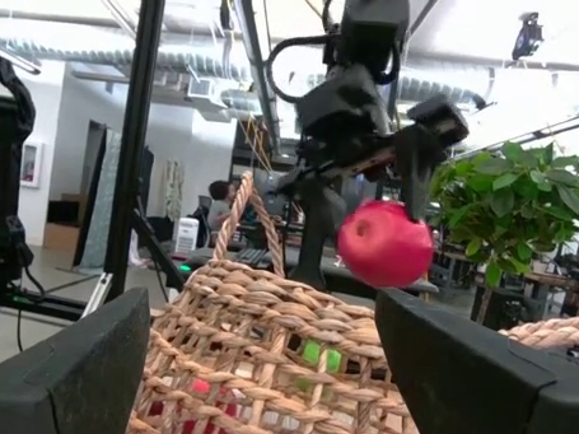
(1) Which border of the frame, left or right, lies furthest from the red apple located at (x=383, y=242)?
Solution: left
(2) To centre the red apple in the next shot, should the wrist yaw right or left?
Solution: right
